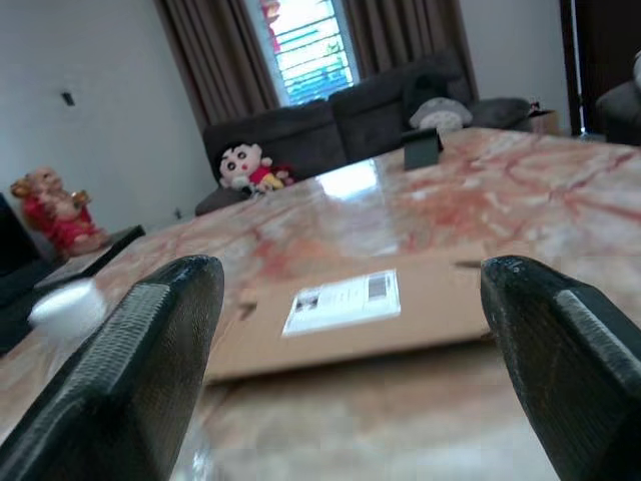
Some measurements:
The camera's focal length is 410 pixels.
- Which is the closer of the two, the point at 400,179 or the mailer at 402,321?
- the mailer at 402,321
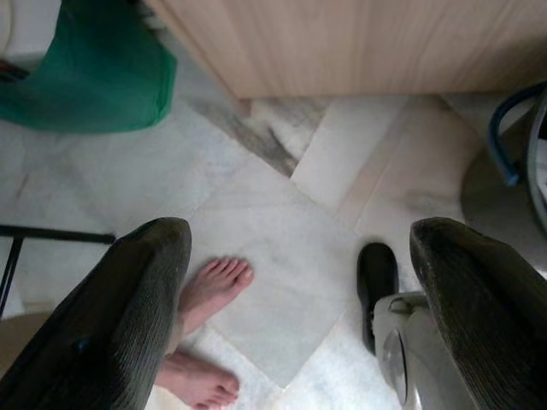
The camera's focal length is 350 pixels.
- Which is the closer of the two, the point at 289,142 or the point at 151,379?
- the point at 151,379
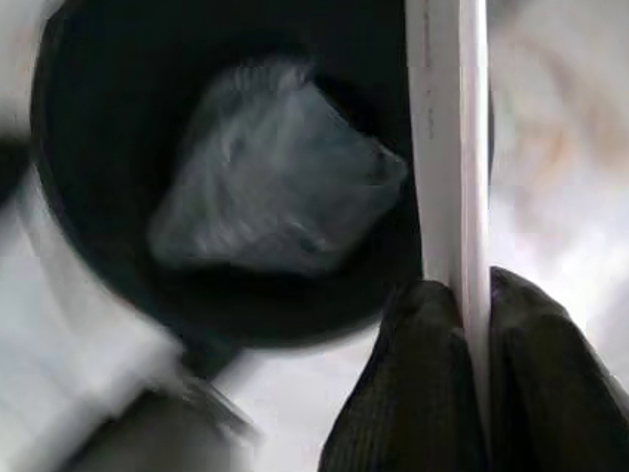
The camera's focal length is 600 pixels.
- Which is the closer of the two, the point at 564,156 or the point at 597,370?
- the point at 597,370
